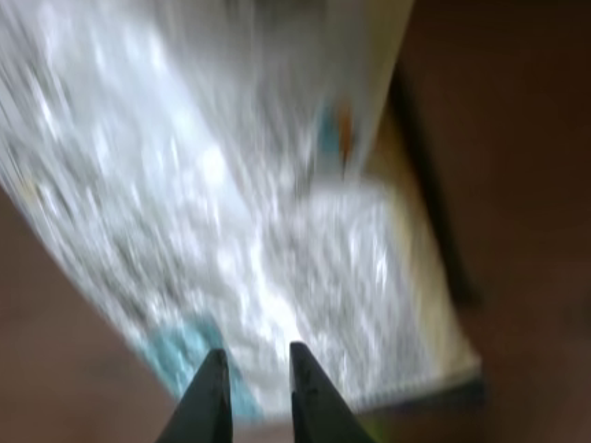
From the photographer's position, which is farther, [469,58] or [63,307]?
[63,307]

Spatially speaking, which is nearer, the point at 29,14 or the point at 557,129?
the point at 29,14

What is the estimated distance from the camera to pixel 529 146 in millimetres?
161

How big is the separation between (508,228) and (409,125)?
0.06 meters

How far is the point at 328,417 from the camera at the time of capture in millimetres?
66

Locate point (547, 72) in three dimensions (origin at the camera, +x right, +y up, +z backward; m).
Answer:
(0.077, 0.046, -0.146)

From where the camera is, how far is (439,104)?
150mm

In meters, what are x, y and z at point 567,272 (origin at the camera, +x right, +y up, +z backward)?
(0.112, -0.021, -0.197)

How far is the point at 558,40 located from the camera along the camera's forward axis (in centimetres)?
14.1

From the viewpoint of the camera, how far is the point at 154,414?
0.811ft

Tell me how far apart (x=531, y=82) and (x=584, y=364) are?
15.9cm

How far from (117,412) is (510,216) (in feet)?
0.74

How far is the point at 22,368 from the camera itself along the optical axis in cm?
21.8

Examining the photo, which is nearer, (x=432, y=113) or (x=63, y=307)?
(x=432, y=113)

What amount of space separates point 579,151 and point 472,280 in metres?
0.06

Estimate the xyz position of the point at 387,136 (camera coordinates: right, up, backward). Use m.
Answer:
(0.030, 0.028, -0.153)

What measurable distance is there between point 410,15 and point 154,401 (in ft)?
0.73

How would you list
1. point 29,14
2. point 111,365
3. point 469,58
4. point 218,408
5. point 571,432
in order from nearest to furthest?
point 218,408 → point 29,14 → point 469,58 → point 111,365 → point 571,432

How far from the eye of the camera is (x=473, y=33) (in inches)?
5.42

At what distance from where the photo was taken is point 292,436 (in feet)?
0.88

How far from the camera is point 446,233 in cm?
18.2

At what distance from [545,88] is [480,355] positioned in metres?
0.13

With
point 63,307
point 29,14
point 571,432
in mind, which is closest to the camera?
point 29,14
